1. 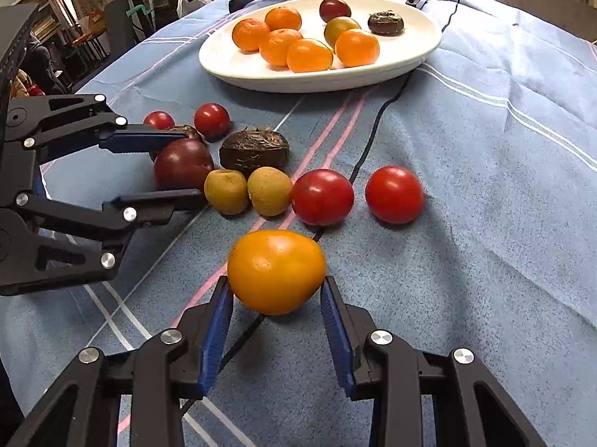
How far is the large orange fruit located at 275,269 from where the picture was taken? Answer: It's roughly 10.1 cm from the lens.
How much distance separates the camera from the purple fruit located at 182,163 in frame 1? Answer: Estimated at 16.0 cm.
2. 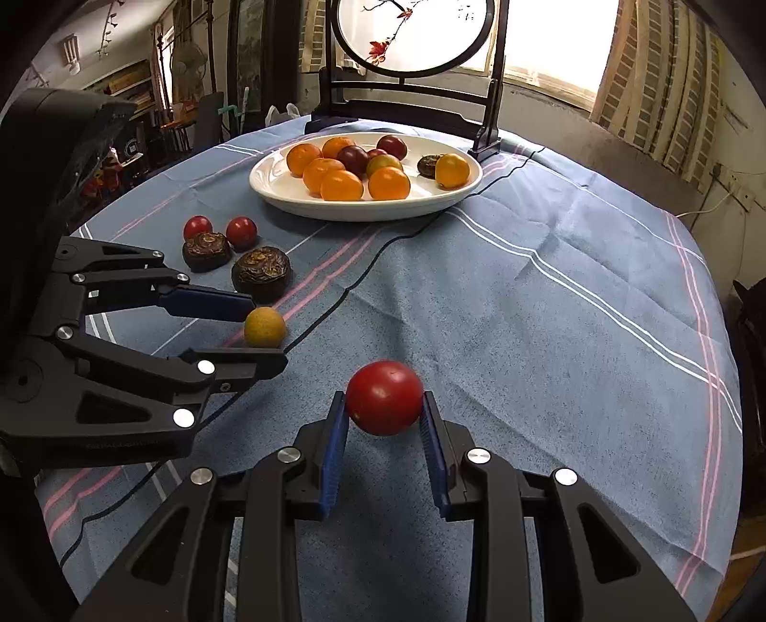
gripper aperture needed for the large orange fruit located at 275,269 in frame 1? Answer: I'd say 4.0 cm.
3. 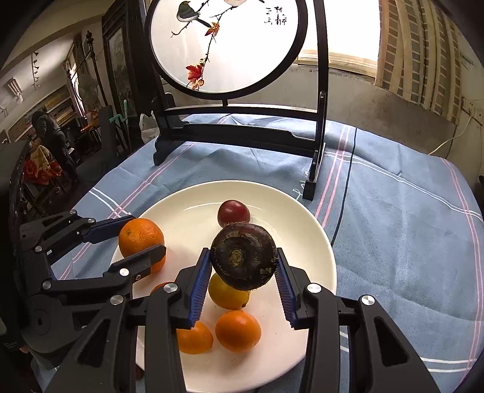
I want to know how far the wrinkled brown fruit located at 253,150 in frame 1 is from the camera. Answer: That's 16.0 cm.
